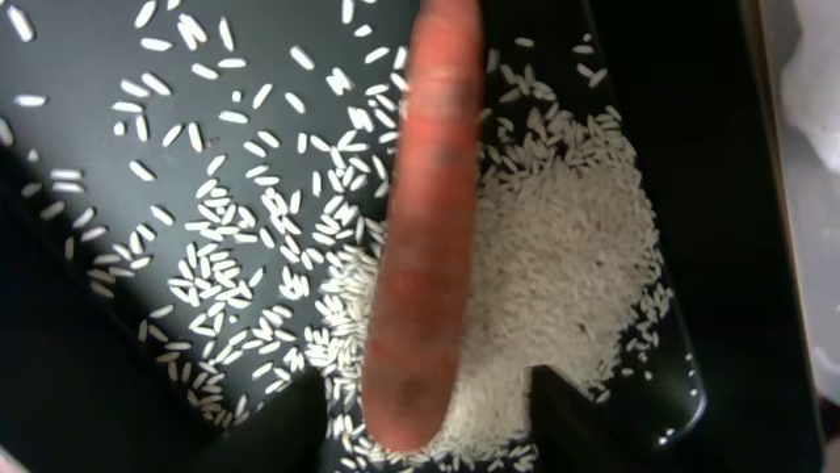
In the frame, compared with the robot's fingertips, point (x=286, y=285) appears higher.
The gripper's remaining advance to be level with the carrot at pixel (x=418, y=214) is 0.03 metres.
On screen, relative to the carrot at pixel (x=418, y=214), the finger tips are lower.
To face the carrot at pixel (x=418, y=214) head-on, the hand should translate 0.00 metres to the left and 0.03 metres up.
